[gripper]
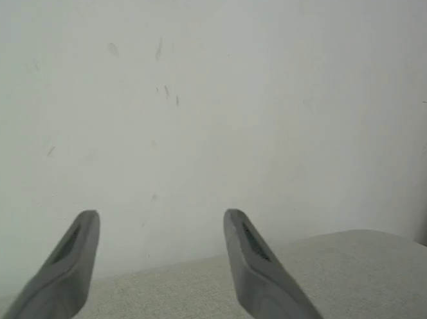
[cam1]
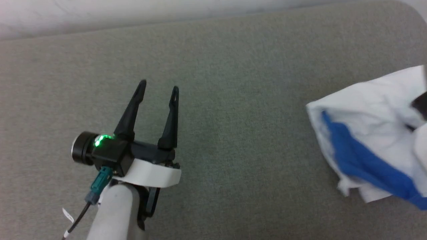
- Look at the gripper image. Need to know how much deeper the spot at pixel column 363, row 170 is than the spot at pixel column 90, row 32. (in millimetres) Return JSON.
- {"estimate_mm": 400}
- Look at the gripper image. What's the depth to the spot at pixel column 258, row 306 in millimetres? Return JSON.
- {"estimate_mm": 76}
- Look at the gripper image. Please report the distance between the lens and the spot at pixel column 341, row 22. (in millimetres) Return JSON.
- {"estimate_mm": 585}
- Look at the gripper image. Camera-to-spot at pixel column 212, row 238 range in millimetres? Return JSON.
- {"estimate_mm": 585}
